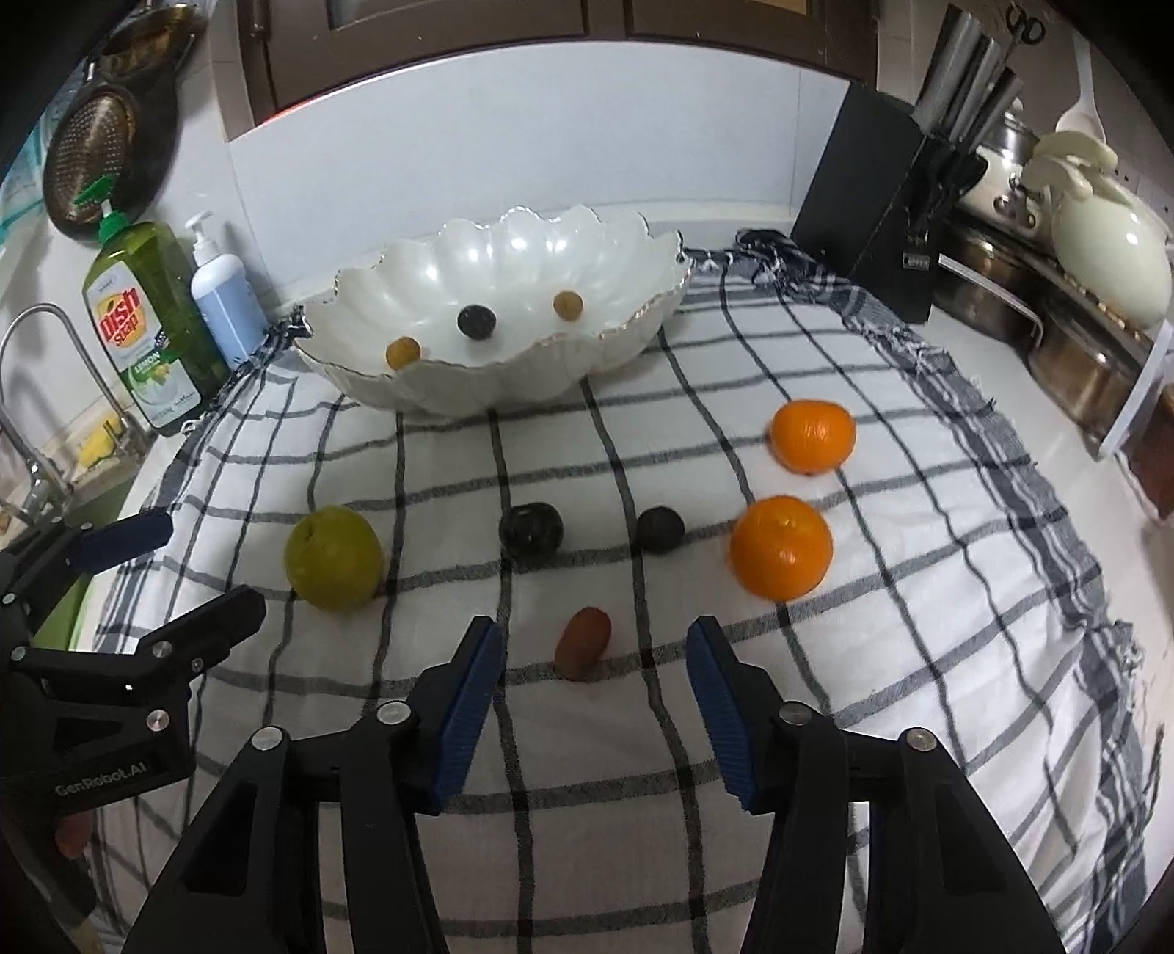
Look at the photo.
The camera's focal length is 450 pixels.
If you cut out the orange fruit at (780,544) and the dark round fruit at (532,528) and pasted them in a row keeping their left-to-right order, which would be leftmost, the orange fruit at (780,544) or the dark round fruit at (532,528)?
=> The dark round fruit.
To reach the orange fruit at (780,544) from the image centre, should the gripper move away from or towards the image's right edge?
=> Towards.
